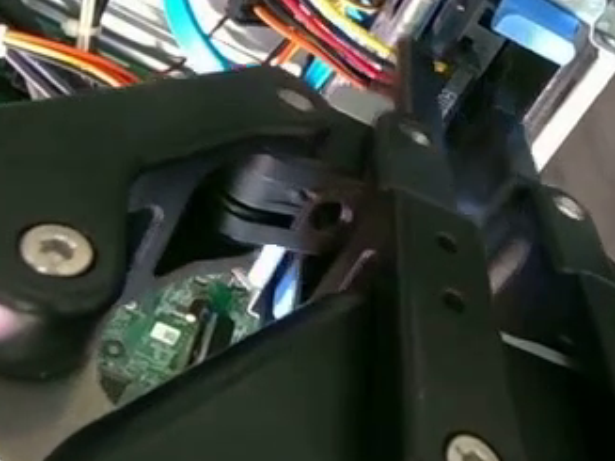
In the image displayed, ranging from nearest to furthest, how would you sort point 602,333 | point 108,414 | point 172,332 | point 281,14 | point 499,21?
point 108,414, point 602,333, point 499,21, point 281,14, point 172,332

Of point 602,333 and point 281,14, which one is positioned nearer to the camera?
point 602,333

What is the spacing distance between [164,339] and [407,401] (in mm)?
345

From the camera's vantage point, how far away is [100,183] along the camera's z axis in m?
0.081

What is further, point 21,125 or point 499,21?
point 499,21

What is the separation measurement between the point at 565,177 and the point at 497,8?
6.12 inches

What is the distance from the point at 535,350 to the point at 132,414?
0.050 meters

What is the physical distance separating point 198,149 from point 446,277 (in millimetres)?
34

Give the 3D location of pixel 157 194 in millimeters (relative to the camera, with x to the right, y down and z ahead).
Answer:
(-17, -4, 90)

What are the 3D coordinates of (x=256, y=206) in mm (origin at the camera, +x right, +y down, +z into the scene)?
(-7, -4, 108)

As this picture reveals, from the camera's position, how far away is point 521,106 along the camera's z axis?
0.155m

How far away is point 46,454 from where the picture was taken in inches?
2.68

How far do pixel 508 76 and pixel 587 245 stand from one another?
51mm

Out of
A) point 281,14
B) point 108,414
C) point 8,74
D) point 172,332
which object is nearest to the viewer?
point 108,414

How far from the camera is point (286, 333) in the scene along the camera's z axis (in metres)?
0.080

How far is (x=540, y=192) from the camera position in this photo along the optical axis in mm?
123

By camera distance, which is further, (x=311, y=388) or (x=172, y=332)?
(x=172, y=332)

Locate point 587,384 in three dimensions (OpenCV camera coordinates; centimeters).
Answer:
(3.3, 1.8, 8.7)

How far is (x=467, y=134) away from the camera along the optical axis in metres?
0.145

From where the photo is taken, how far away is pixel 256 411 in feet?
0.233

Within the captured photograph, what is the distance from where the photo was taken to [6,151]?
3.14 inches

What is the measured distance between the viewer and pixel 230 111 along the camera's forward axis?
10.1 cm

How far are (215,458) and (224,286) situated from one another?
0.310m
